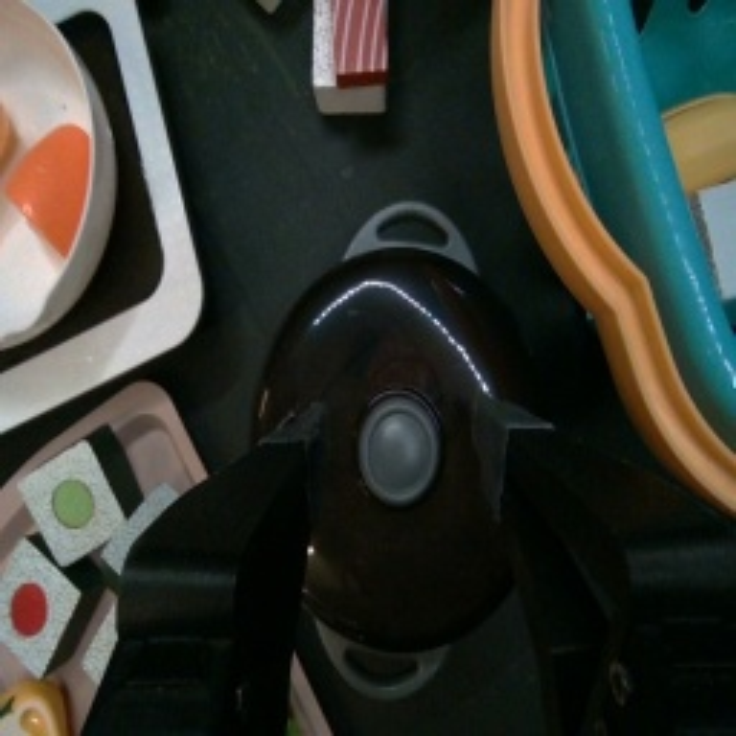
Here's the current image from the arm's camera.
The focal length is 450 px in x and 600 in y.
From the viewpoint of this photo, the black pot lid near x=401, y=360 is 6.3 inches away.
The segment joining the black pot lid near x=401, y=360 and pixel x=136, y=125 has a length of 6.6 inches.
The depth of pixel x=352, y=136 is 9.7 inches.
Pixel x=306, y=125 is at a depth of 9.7 inches.
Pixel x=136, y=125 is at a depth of 8.7 inches.
